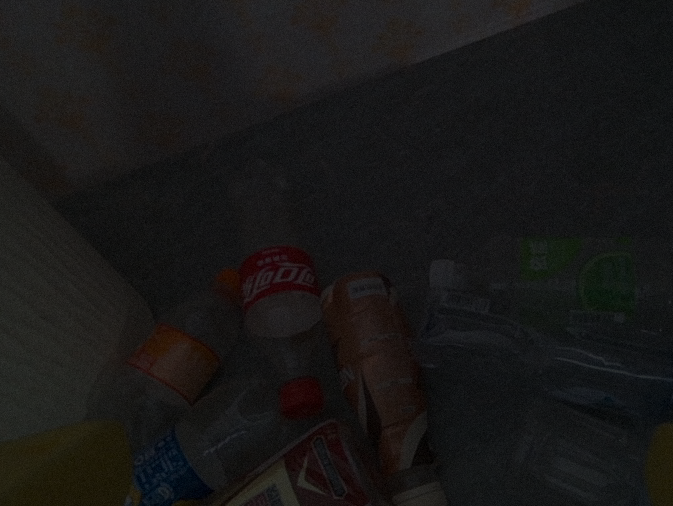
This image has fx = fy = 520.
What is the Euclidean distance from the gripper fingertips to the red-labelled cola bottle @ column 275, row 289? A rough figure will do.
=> Roughly 303 millimetres
